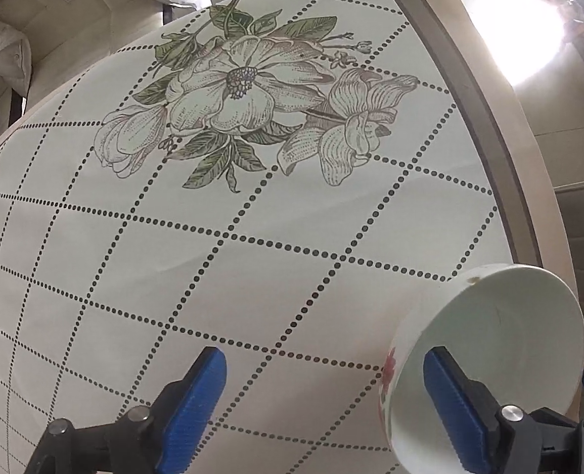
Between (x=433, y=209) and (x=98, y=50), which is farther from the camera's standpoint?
(x=98, y=50)

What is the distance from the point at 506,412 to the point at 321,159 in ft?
0.464

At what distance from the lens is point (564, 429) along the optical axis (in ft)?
0.171

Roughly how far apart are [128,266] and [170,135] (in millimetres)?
79

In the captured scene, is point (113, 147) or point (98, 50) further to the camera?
point (98, 50)

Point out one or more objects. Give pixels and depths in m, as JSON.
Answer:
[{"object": "white bowl", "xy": [497, 342], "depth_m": 0.153}]

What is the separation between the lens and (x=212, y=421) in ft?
0.526

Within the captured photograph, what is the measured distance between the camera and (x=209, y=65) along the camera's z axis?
0.543 feet

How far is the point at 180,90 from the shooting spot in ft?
0.543

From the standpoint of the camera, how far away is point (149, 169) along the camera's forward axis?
0.165 meters

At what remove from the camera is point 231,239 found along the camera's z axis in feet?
0.531

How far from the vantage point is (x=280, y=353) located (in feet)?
0.523

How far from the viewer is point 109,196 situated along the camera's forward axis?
16.6 cm

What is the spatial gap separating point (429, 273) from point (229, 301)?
0.361 ft

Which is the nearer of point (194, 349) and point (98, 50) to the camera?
point (194, 349)

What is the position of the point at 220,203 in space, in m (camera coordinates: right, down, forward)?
(-0.038, -0.018, 0.163)

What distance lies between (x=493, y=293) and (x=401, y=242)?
66 mm

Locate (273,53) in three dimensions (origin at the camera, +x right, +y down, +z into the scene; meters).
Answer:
(-0.013, -0.111, 0.164)
